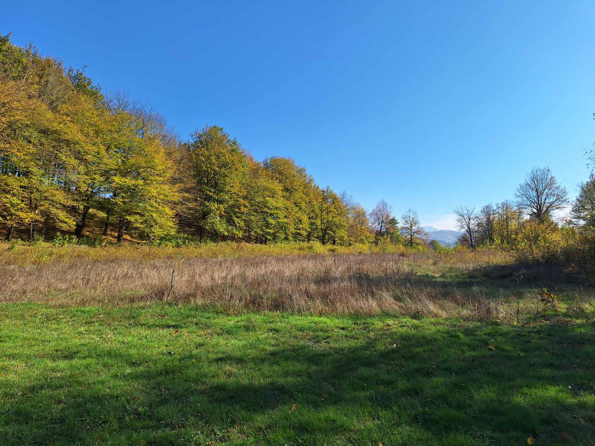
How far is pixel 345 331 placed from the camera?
6273mm

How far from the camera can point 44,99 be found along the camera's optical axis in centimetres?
2534

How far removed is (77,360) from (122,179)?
21929 millimetres

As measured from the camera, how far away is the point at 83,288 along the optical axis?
990 cm

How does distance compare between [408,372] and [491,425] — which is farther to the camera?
[408,372]

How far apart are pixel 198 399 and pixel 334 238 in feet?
141

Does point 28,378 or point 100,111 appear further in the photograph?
point 100,111

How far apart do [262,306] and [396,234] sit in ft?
190

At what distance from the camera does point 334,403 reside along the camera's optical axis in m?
3.28

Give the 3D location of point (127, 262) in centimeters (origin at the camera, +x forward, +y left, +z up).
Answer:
(1483, 1008, -233)

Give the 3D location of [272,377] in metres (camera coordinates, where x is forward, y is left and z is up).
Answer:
(4.04, 0.40, -2.49)

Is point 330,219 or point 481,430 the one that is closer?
point 481,430

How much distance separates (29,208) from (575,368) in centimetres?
2982

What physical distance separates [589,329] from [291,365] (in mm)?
6897

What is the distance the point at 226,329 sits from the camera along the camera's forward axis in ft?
21.4

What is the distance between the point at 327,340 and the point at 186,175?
3159 centimetres

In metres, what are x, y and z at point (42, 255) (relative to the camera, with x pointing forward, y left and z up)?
(15.18, 15.43, -1.96)

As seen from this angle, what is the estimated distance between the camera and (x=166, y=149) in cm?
3378

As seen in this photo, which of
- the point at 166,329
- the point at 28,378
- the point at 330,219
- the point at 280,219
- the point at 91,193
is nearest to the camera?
the point at 28,378

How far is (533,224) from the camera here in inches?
739

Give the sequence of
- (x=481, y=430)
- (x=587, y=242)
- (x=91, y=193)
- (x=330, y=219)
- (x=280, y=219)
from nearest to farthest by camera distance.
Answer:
(x=481, y=430), (x=587, y=242), (x=91, y=193), (x=280, y=219), (x=330, y=219)

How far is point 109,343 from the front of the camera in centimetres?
541

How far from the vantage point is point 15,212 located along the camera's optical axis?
17875 mm
